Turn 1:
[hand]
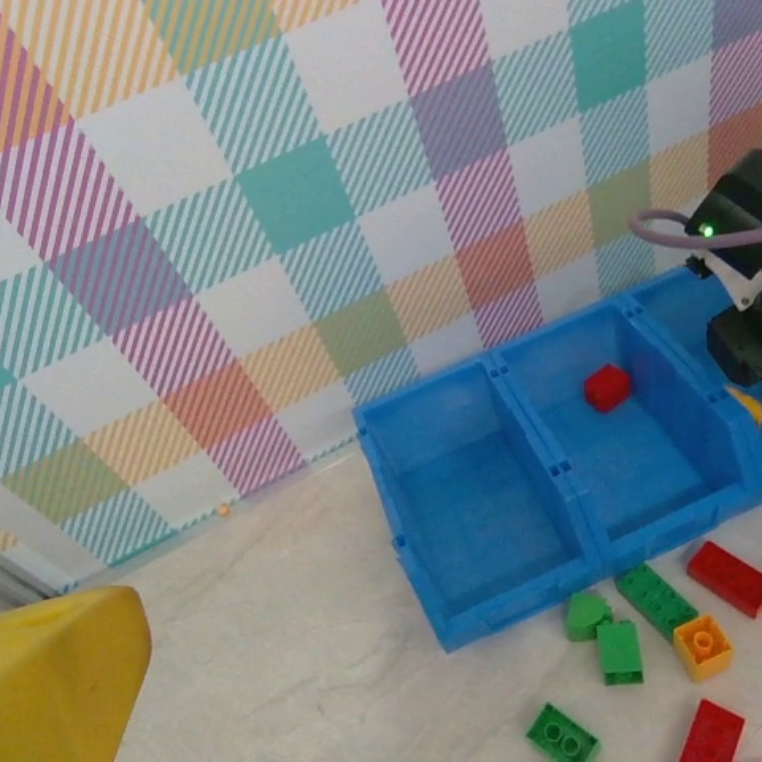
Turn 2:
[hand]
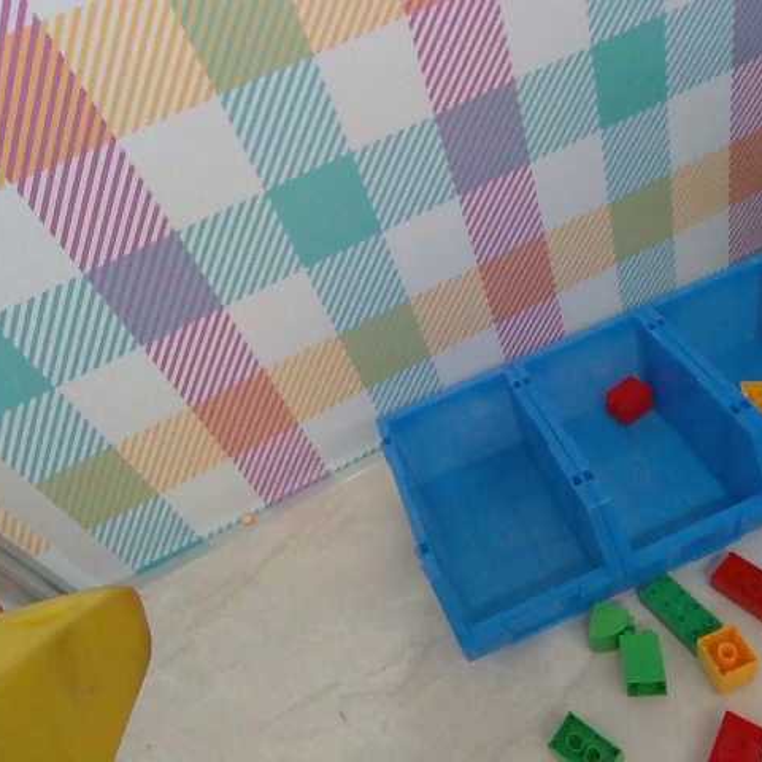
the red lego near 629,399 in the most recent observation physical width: 53 millimetres
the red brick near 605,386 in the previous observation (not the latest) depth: 680 millimetres
